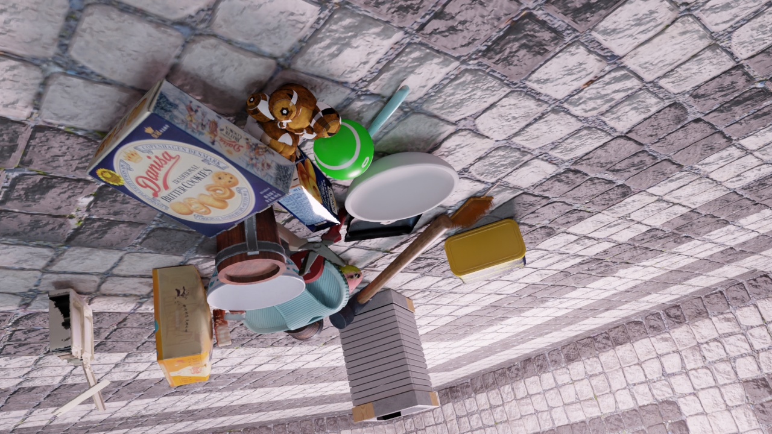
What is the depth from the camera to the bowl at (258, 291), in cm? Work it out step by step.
Edges: (206, 297), (303, 279)
True span across the line of sight: about 14.9 cm
Span in pixels = sqrt((303 - 206)^2 + (297 - 279)^2) = 99 px
Focal length: about 550 px
Depth = focal length * true span / span in pixels = 550 * 14.9 / 99 = 82.8 cm
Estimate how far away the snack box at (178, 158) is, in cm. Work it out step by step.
Edges: (123, 117), (264, 210)
True span across the line of sight: about 16.3 cm
Span in pixels = sqrt((264 - 123)^2 + (210 - 117)^2) = 169 px
Depth = focal length * true span / span in pixels = 550 * 16.3 / 169 = 53.0 cm
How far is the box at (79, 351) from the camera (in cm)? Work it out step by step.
Edges: (67, 288), (75, 406)
True span across the line of sight: about 18.0 cm
Span in pixels = sqrt((75 - 67)^2 + (406 - 288)^2) = 118 px
Depth = focal length * true span / span in pixels = 550 * 18.0 / 118 = 83.9 cm
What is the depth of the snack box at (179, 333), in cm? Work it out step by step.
Edges: (179, 265), (188, 383)
True span across the line of sight: about 19.5 cm
Span in pixels = sqrt((188 - 179)^2 + (383 - 265)^2) = 118 px
Depth = focal length * true span / span in pixels = 550 * 19.5 / 118 = 90.9 cm
